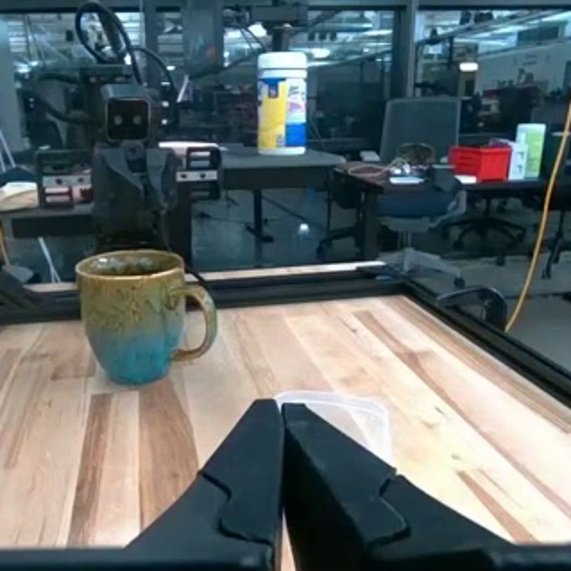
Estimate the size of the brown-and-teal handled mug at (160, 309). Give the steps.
Real size ≈ 11.9 cm
Edges: (84, 328), (209, 297)
Size in the image = sqrt((209 - 84)^2 + (328 - 297)^2) = 129 px
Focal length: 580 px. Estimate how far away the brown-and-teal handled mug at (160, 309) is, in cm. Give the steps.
Distance from the camera = focal length * real size / size in the image = 580 * 11.9 / 129 = 53.5 cm
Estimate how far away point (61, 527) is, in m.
0.370
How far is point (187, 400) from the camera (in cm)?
52.8
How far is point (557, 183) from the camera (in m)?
2.632
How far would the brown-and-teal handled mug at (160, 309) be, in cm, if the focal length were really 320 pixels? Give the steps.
Distance from the camera = focal length * real size / size in the image = 320 * 11.9 / 129 = 29.5 cm
